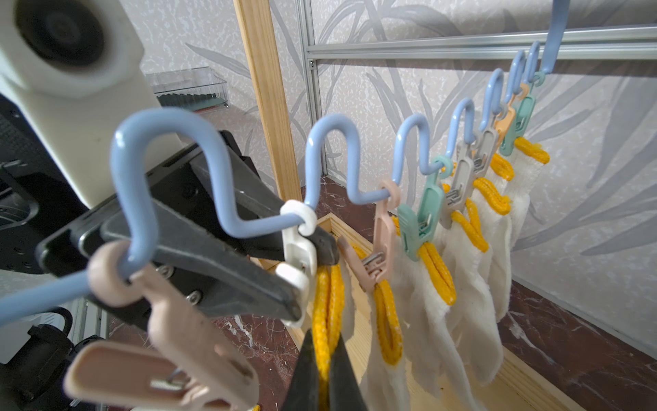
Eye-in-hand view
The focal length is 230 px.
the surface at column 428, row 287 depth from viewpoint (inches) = 6
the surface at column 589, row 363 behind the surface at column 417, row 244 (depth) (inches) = 8
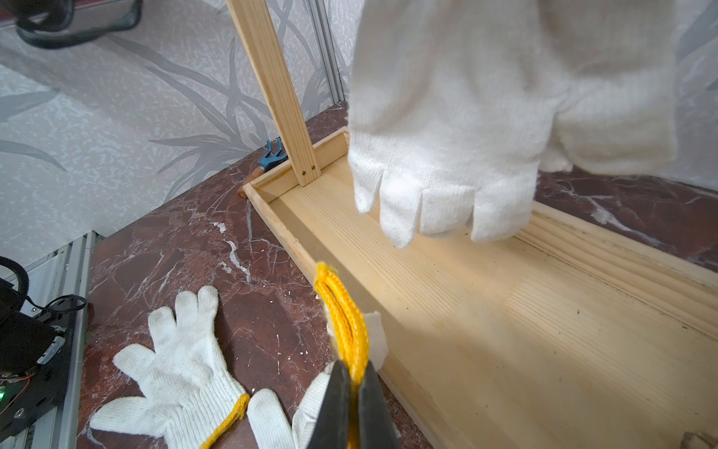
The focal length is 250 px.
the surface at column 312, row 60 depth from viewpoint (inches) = 29
